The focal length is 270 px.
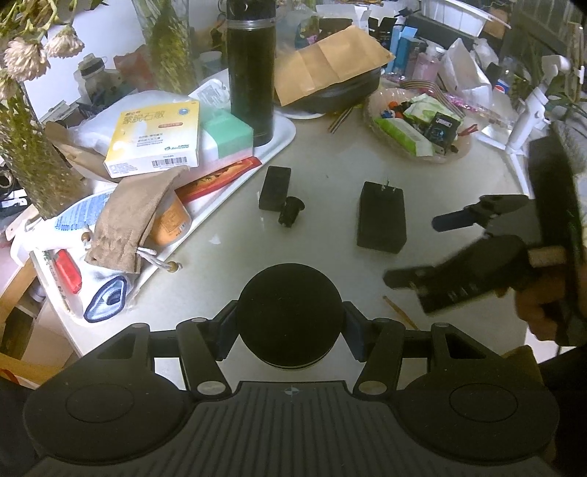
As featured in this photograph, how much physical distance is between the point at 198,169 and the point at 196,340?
28.5cm

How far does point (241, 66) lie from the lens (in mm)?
295

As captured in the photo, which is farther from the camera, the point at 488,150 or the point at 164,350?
the point at 488,150

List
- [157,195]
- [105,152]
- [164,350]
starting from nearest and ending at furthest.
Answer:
[164,350]
[157,195]
[105,152]

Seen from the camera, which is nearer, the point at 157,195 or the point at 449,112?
the point at 157,195

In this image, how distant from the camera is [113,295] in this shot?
0.713 ft

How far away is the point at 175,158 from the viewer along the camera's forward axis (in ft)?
0.885

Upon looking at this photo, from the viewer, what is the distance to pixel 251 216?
1.094ft

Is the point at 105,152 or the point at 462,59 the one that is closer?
the point at 105,152

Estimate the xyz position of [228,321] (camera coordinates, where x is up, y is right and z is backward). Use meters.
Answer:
(-0.036, -0.029, -0.122)

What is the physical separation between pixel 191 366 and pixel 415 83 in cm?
65.3

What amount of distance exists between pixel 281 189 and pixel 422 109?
34.8 cm

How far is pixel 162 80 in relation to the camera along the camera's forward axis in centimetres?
33.6

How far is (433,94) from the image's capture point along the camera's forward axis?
47.8 cm

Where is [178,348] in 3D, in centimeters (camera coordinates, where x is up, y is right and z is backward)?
(-3.4, -3.7, -8.0)

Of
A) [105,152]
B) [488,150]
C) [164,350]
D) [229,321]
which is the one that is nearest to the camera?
[164,350]

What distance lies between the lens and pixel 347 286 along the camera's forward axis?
0.288 meters

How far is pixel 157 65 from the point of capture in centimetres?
31.3

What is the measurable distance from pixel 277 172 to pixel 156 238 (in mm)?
179

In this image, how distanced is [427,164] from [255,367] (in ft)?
1.321

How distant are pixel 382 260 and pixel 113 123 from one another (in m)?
0.402

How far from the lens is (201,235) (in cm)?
31.6

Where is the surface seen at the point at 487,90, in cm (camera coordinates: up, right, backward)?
(38.0, 48.4, -46.2)
